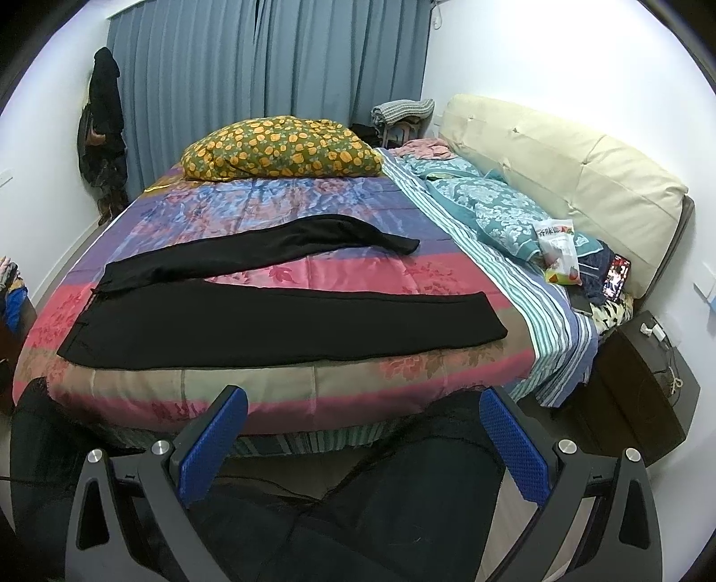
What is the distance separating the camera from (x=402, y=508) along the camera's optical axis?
18.8 centimetres

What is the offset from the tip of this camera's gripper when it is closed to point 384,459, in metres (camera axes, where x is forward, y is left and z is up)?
(0.143, -0.023, -0.132)

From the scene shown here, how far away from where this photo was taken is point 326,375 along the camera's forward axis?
40.0cm

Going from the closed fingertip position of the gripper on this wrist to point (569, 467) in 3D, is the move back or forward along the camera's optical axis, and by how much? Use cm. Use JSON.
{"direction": "back", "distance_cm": 7.5}

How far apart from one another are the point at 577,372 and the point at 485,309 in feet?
1.204

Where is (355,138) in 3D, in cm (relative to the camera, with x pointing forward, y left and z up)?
(111.1, 3.3, 78.8)

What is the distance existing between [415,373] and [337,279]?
263 millimetres

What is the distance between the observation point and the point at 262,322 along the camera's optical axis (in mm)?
442

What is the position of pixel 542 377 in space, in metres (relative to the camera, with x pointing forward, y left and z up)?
(0.556, -0.441, -0.172)

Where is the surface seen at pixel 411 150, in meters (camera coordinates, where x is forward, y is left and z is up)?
(1.574, -0.317, 1.023)

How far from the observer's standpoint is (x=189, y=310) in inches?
17.06

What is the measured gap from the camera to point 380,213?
0.895 metres

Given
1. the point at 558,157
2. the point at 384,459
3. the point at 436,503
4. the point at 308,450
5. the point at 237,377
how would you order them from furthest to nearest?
1. the point at 558,157
2. the point at 308,450
3. the point at 237,377
4. the point at 384,459
5. the point at 436,503

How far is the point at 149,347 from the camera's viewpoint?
36.1 cm

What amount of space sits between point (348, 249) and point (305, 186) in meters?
0.538

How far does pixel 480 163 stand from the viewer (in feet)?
4.058

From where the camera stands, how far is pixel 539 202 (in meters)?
0.912

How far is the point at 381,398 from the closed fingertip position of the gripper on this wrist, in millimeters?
305

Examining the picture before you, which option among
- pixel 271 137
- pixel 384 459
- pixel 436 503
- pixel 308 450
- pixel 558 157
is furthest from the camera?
pixel 271 137

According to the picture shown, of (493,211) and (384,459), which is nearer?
(384,459)

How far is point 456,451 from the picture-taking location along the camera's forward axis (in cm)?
22.8

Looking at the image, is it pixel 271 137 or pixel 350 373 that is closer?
pixel 350 373

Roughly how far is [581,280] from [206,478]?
2.979 feet

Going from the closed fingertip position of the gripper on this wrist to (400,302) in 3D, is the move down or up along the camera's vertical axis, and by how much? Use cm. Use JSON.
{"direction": "up", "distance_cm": 4.5}

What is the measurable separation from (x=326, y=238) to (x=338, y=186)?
20.51 inches

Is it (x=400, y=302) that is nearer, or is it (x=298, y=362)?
(x=298, y=362)

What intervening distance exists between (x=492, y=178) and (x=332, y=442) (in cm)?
132.4
